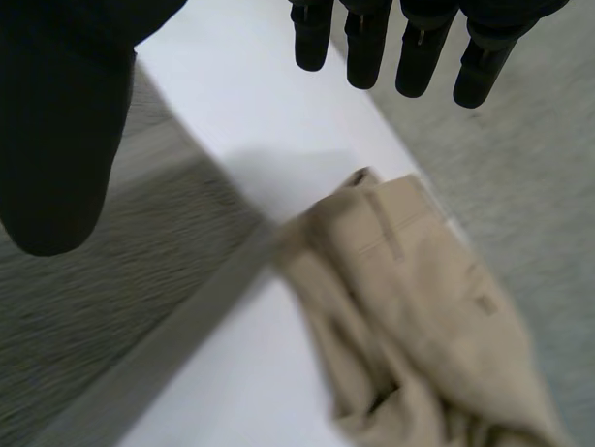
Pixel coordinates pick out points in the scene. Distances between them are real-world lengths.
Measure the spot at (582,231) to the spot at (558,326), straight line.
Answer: Somewhere around 6.3 in.
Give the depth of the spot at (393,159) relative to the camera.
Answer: It's about 21.1 in away.
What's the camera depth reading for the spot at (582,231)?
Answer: Somewhere near 21.0 in.
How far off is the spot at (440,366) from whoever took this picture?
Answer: Approximately 7.8 in.
